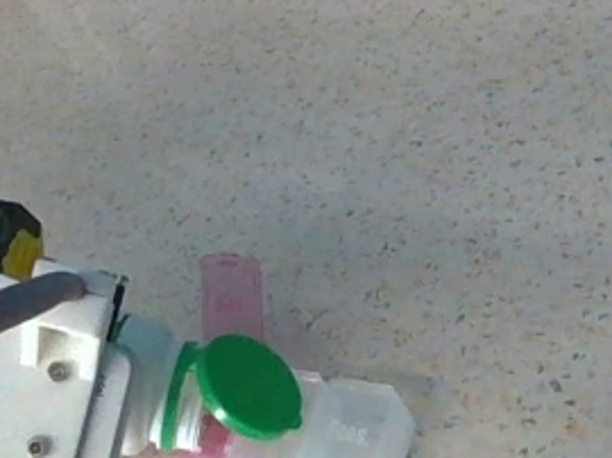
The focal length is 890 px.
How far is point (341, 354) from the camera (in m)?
0.345
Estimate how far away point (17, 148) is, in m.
0.555
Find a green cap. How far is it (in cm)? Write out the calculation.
Position in the image: (245, 384)
Edges: (223, 336), (274, 438)
Size in the image = sqrt((274 - 223)^2 + (438 - 336)^2) = 114 px
Actual size: about 3.5 cm
Distance from the camera = focal length * actual size / size in the image = 890 * 3.5 / 114 = 27.3 cm
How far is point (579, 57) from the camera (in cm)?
38.3
